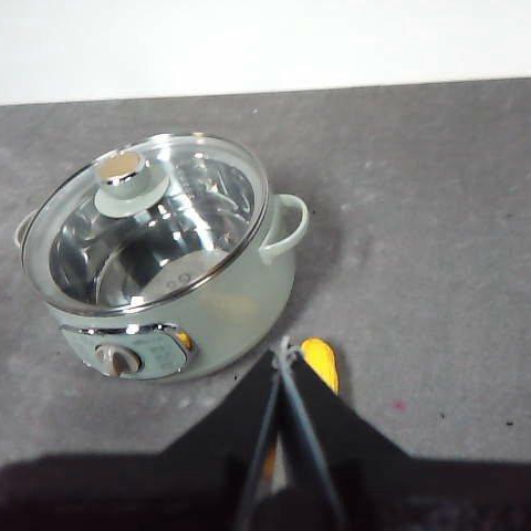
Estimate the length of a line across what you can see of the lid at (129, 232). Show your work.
True size ≈ 23.1 cm
Edges: (35, 286), (255, 160)
Size in the image = √((255 - 35)² + (286 - 160)²) = 254 px
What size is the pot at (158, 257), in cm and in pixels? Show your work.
True size ≈ 21.9 cm
Edges: (60, 329), (269, 189)
Size in the image = √((269 - 60)² + (329 - 189)²) = 252 px
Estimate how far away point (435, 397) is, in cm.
44.0
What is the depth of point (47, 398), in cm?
52.3
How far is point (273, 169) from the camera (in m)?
0.696
